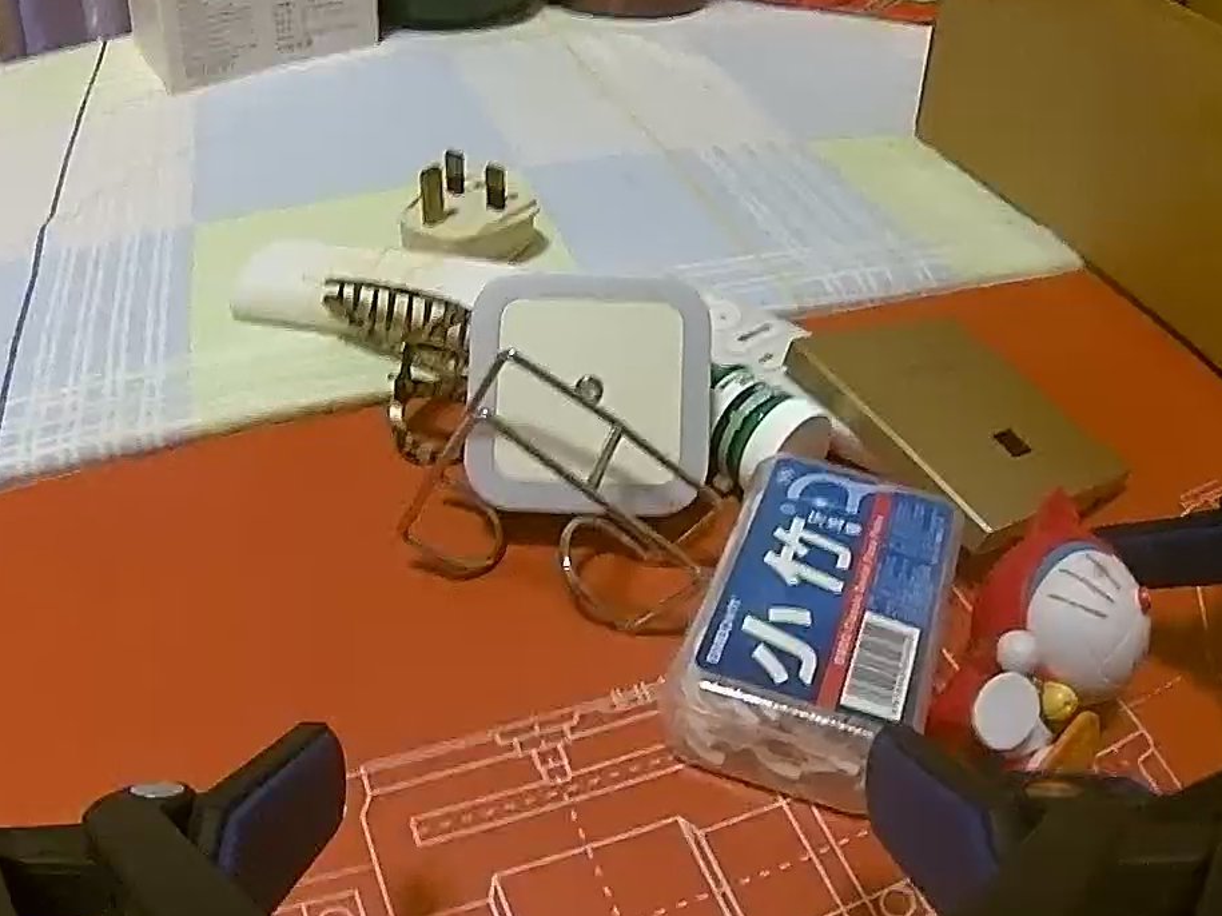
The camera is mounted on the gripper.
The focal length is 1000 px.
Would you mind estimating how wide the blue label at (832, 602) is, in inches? The span of the blue label at (832, 602) from edge to edge is 2.0 inches.
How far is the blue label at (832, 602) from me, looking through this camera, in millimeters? Along the camera's viewing axis, the blue label at (832, 602) is 224 millimeters out.
